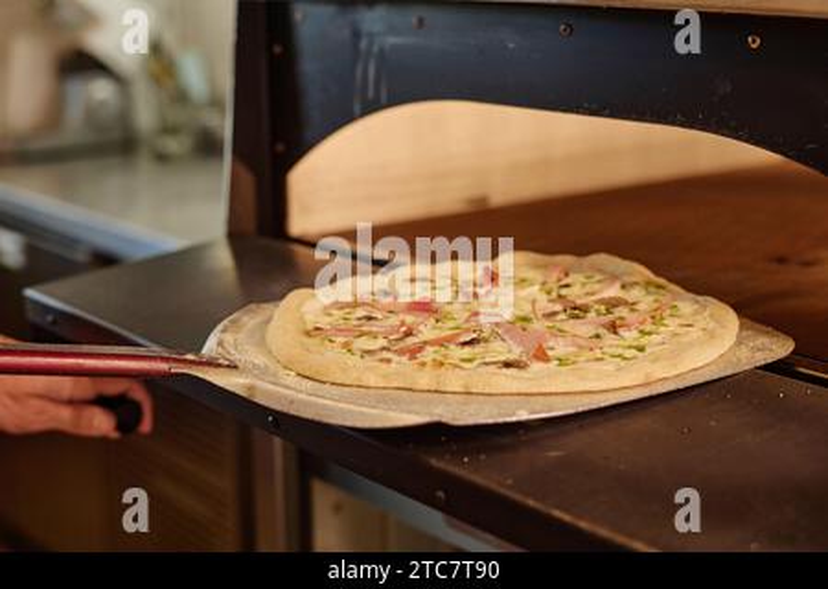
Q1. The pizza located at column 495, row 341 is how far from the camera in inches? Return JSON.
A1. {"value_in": 49.3}

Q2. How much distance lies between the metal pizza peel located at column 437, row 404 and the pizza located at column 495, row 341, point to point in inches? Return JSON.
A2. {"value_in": 5.0}

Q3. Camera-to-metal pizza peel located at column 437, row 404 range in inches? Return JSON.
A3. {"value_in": 44.8}

